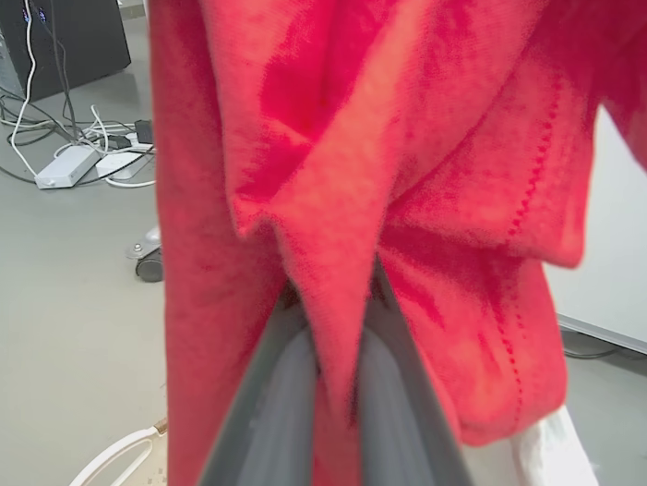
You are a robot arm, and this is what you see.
The distance between the lens and the spot at (75, 40) is 1.59m.
The scene depth at the spot at (71, 52) is 1.59m.
The camera's distance to the spot at (70, 96) comes out to 1.60m.
Measured from the camera, the spot at (32, 79) sits behind the spot at (14, 457) by 0.89m.
The spot at (24, 474) is at a depth of 0.56m.
